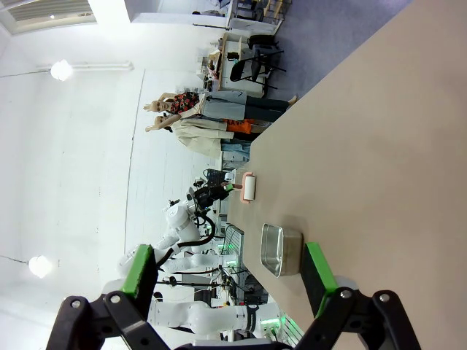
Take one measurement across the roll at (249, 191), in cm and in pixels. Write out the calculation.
Physical size: about 10.5 cm
Endpoints: (248, 200), (251, 176)
Apparent size = sqrt((251 - 248)^2 + (200 - 176)^2) = 24 px
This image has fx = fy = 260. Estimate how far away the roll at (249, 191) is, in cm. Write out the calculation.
Distance from the camera = focal length * physical size / apparent size = 260 * 10.5 / 24 = 113.8 cm
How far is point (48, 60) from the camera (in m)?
3.562
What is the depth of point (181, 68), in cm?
430.1
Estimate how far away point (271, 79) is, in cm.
388.9
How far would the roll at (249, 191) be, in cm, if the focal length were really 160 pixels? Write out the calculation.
Distance from the camera = focal length * physical size / apparent size = 160 * 10.5 / 24 = 70.0 cm
